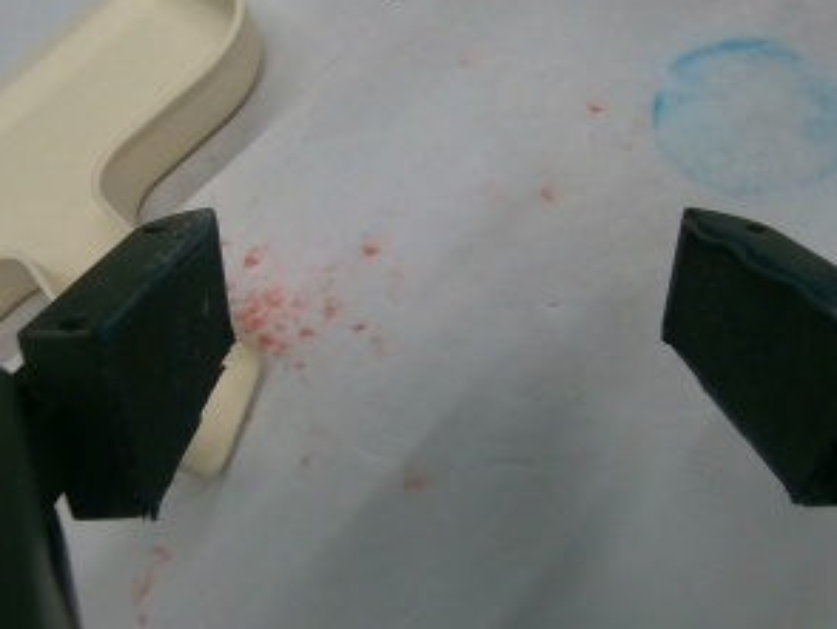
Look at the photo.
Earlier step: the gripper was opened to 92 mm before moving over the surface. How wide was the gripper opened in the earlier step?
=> The gripper was opened to 92 mm.
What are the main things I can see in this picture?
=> Cream plastic-looking object, red specks, blue ring, dark gripper jaws
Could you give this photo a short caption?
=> A robot gripper's open jaws hover over a pale, marked surface beside a cream-coloured object.
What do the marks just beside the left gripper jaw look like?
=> They are a cluster of small, smudgy red specks scattered on the pale surface.
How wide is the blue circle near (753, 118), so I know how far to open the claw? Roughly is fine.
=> 5 cm
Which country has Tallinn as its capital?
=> Estonia
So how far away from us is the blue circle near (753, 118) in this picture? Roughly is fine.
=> 15 cm
